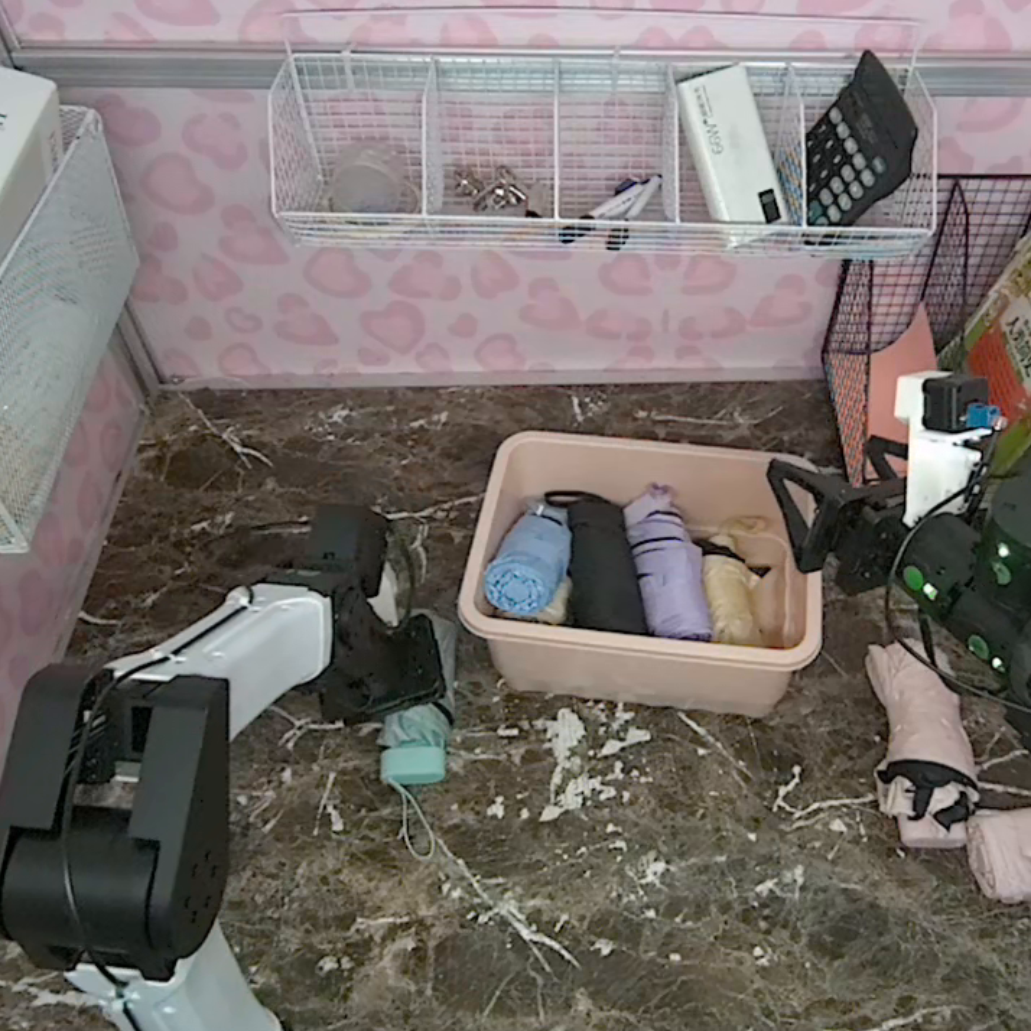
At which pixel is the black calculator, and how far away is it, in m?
(851, 155), 0.939 m
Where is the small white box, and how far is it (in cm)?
(728, 143), 93.1 cm
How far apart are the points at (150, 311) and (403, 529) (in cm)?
39.2
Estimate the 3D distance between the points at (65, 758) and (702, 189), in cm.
67.4
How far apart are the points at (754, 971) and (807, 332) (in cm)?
67.9
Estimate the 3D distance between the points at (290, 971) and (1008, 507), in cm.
64.1
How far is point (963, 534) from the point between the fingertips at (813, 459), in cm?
12.9
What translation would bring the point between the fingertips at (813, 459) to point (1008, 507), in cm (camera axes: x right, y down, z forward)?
7.0, 2.7, -17.9
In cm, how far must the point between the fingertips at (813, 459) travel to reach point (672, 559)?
23.7
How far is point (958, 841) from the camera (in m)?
0.87
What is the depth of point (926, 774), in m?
0.87
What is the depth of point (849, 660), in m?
1.00
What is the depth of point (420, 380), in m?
1.25
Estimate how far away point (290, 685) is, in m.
0.66
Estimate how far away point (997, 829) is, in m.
0.85
